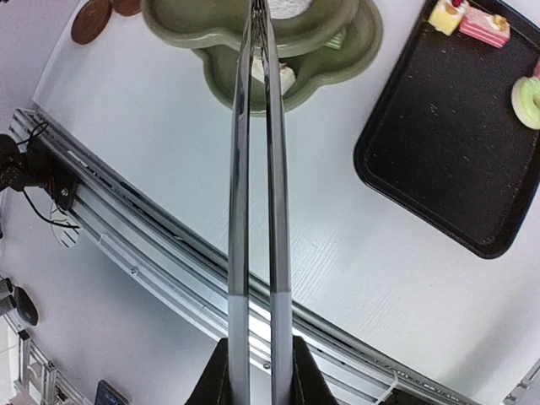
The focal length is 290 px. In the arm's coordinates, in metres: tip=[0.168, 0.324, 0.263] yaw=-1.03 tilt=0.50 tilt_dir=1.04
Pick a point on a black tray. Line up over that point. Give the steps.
Black tray: at (445, 147)
Where the gripper would land: (317, 238)
Offset right in the picture ~ 0.165 m
Offset up in the picture ~ 0.111 m
Picture right, in the arm's axes = (cos(yaw), sin(yaw)) = (cos(-1.03), sin(-1.03)) = (0.515, -0.857)
Picture up, in the arm's axes = (-sin(yaw), cos(yaw)) = (0.857, 0.515)
Move = offset right * picture right + offset up * picture up = 0.165 * (0.515, -0.857) + 0.111 * (0.857, 0.515) = (0.180, -0.084) m
Goal = tip + move = (0.168, 0.324) + (0.180, -0.084) = (0.348, 0.240) m
Distance to move = sqrt(0.180**2 + (-0.084)**2) = 0.199 m
Lined up to begin with (within 0.02 m)? 0.199 >= 0.02, so no
